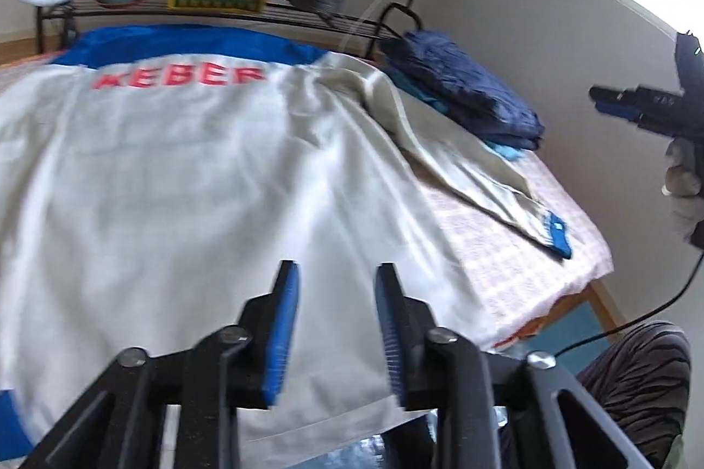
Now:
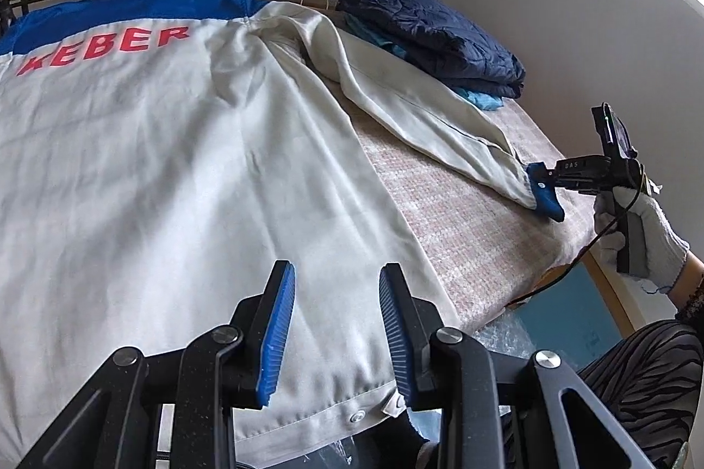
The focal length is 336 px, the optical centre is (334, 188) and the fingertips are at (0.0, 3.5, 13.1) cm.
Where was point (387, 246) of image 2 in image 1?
[441, 268]
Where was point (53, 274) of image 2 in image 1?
[167, 277]
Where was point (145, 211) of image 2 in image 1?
[258, 228]
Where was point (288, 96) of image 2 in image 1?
[360, 143]
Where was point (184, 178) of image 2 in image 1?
[287, 204]
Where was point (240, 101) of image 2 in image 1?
[322, 144]
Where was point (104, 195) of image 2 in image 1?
[211, 212]
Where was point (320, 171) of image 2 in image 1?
[392, 207]
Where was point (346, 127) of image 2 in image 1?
[405, 173]
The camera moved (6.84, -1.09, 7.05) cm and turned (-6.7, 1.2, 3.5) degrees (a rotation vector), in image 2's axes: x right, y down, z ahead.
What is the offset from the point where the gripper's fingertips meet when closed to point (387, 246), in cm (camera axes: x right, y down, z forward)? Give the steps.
In image 1: (441, 268)
Lens distortion: too large to triangulate
Estimated depth: about 28.3 cm
Right of the camera: about 4.6 cm
Down from the camera: about 5.0 cm
Offset = (right, down, depth) - fingertips = (4.6, 5.0, 28.3) - (0.0, 3.5, 13.1) = (4.6, 1.5, 15.2) cm
Between the fingers? no
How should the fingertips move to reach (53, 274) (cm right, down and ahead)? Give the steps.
In image 1: (167, 277)
Lens distortion: too large to triangulate
Estimated depth: about 17.0 cm
Right of the camera: about -20.1 cm
Down from the camera: about 6.2 cm
Offset = (right, down, depth) - fingertips = (-20.1, 6.2, 17.0) - (0.0, 3.5, 13.1) = (-20.1, 2.7, 3.9) cm
Between the fingers? no
